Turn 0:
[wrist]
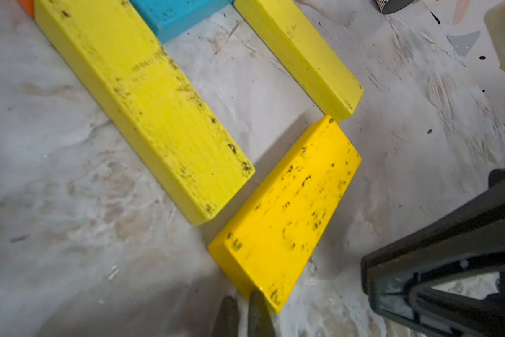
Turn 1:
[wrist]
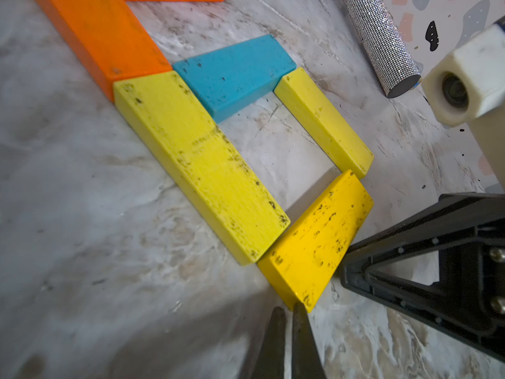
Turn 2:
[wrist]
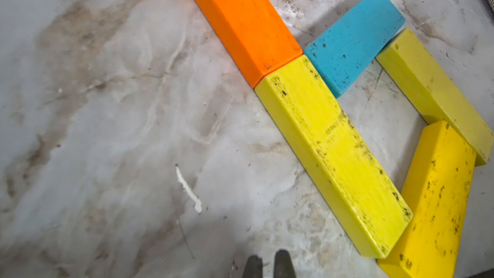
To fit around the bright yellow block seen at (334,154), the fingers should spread 3.1 cm.
